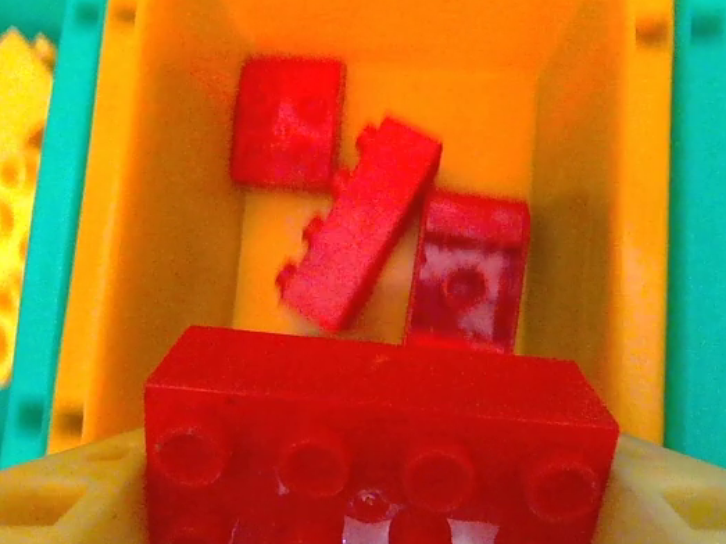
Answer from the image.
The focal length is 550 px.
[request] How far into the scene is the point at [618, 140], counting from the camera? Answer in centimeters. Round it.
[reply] Approximately 11 cm.
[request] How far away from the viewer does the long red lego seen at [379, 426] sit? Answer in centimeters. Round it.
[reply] 7 cm, roughly.
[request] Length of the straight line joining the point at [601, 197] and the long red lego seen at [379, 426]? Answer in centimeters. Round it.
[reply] ~8 cm
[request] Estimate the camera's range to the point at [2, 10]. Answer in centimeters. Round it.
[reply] The point at [2, 10] sits about 19 cm away.
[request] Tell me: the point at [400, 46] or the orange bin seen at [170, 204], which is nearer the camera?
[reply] The orange bin seen at [170, 204] is nearer.
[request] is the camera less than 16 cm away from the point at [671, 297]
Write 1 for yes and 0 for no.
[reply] 1
